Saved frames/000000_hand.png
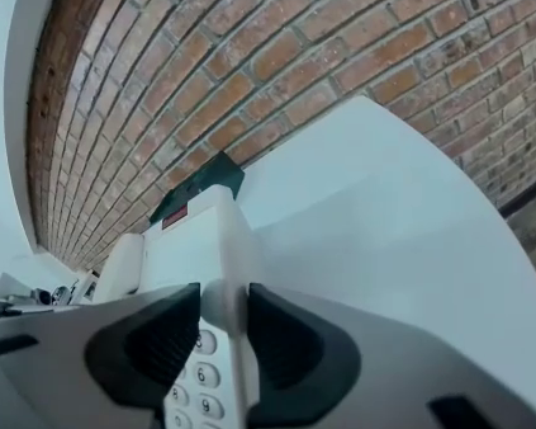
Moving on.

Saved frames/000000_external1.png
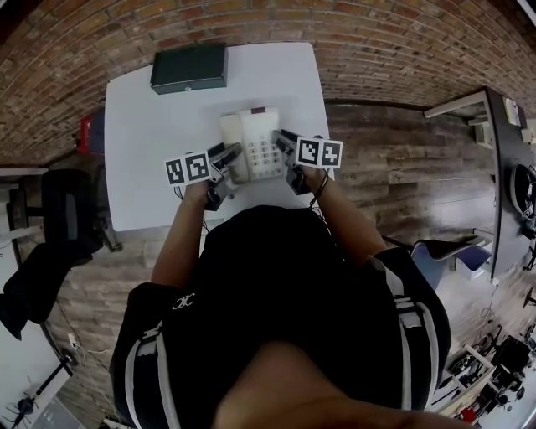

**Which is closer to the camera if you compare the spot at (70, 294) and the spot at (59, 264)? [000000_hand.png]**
the spot at (70, 294)

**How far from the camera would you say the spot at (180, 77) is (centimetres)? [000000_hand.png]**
about 32.1 cm

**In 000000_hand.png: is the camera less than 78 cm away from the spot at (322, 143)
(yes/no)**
yes

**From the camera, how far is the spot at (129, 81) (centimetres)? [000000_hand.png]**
about 31.4 cm

